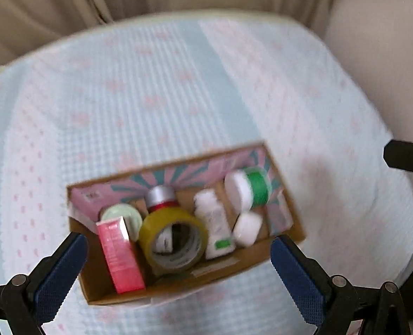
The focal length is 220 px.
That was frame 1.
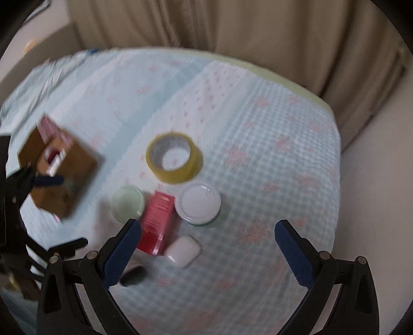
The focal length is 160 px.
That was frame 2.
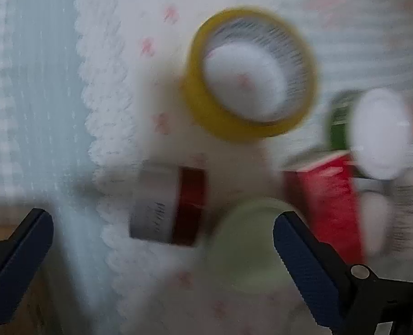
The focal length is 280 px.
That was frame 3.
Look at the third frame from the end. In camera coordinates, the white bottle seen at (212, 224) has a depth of 0.336 metres.
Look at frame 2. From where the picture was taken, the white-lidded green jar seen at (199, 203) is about 0.231 metres away.
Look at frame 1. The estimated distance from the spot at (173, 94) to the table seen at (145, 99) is 0.065 metres.
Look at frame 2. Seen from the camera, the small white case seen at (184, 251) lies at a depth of 0.227 metres.
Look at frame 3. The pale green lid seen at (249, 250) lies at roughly 0.169 metres from the camera.
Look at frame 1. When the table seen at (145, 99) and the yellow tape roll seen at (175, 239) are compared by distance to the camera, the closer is the yellow tape roll.
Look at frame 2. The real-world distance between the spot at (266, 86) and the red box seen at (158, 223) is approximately 0.479 metres.
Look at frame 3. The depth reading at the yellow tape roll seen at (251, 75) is 0.204 metres.
